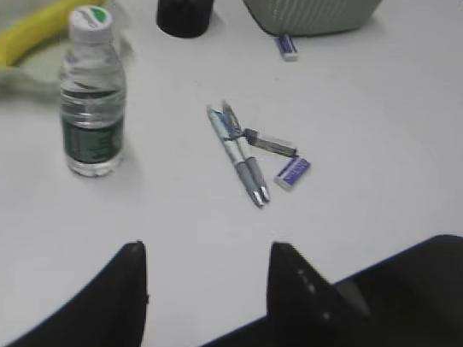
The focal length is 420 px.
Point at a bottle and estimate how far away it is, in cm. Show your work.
Position in the image: (93, 90)
Opposite edges: (61, 91), (126, 91)
Size in pixels = 126 - 61 = 65 px
True size ≈ 5.2 cm
Distance from the camera = focal length · true size / size in pixels = 420 · 5.2 / 65 = 33.6 cm
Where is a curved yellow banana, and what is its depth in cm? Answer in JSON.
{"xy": [48, 21], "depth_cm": 49.4}
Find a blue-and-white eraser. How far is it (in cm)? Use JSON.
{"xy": [298, 166], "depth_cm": 46.4}
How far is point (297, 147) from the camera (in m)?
0.49
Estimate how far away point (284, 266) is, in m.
0.10
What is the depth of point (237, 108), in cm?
51.7
